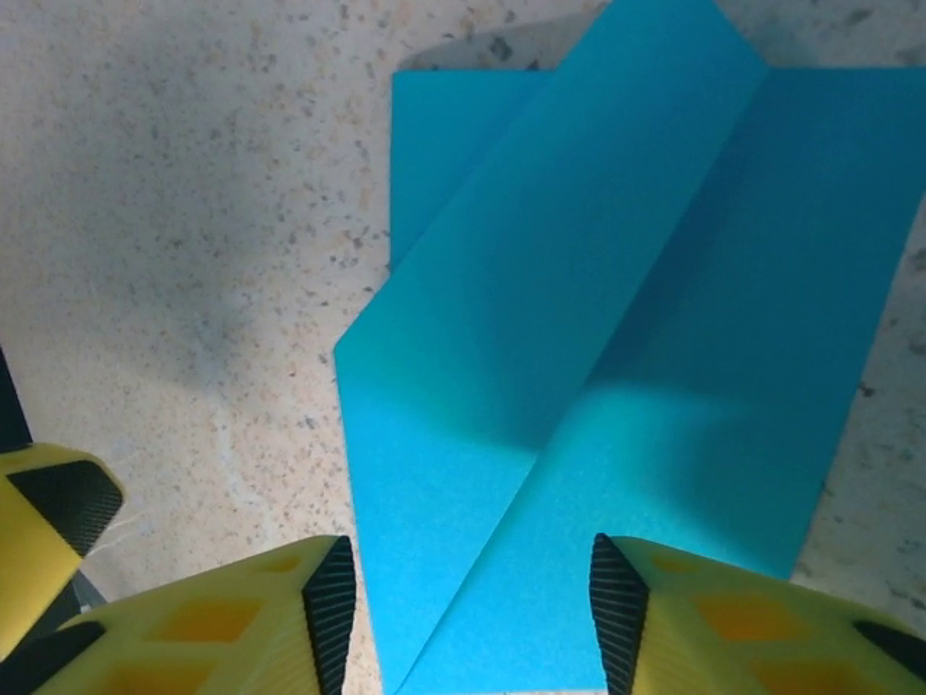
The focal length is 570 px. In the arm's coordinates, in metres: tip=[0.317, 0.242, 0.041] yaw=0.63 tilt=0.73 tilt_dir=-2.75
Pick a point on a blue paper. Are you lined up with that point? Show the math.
Blue paper: at (692, 442)
Spot straight below the gripper: (568, 491)
Gap right in the picture ≈ 0.023 m
Gap up in the picture ≈ 0.018 m
Picture right, in the arm's axes = (cos(yaw), sin(yaw)) = (cos(0.63), sin(0.63)) = (0.808, 0.589)
Picture up, in the arm's axes = (-sin(yaw), cos(yaw)) = (-0.589, 0.808)
Move = gap right × picture right + gap up × picture up = 0.023 × (0.808, 0.589) + 0.018 × (-0.589, 0.808) = (0.008, 0.028) m
Goal = tip + move = (0.317, 0.242) + (0.008, 0.028) = (0.325, 0.270) m
Distance to move = √(0.008² + 0.028²) = 0.029 m
Lined up (within 0.02 m)? 0.029 ≥ 0.02, so no
